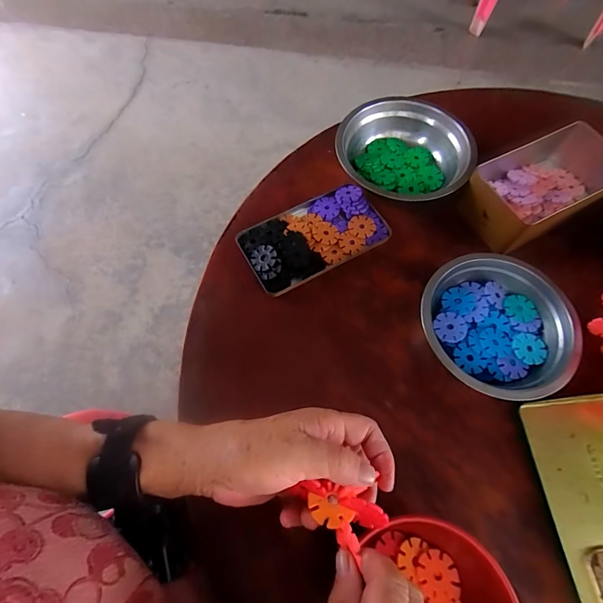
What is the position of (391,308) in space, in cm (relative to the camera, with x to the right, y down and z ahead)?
(10.0, 0.8, 38.8)

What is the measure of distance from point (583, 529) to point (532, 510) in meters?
0.039

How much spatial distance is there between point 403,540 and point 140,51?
1.678 m

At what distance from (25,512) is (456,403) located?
1.113 feet

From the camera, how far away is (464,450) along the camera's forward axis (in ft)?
1.074

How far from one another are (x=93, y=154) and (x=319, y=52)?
87.9 cm

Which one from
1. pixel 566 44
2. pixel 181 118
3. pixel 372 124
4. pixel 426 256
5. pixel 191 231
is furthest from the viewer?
pixel 566 44

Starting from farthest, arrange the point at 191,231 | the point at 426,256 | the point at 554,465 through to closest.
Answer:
the point at 191,231 > the point at 426,256 > the point at 554,465

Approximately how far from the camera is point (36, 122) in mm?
1283

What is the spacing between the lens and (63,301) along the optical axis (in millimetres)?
959

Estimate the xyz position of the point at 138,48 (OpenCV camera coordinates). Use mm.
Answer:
(-616, -956, 1319)

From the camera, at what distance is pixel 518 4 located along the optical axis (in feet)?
4.576

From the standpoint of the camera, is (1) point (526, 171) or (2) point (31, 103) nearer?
(1) point (526, 171)

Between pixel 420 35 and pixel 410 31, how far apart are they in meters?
0.039

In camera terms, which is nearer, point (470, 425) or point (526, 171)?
point (470, 425)

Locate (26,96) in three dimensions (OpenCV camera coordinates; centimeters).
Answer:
(-102.2, -76.0, 129.8)

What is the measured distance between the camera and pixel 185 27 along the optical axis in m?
1.353

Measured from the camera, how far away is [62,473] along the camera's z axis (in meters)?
0.226

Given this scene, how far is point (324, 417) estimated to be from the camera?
24.1cm

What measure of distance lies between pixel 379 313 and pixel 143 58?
56.45 inches

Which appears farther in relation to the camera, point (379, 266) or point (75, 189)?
point (75, 189)

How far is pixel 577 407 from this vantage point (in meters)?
0.339

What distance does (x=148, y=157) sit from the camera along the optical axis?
3.875 ft
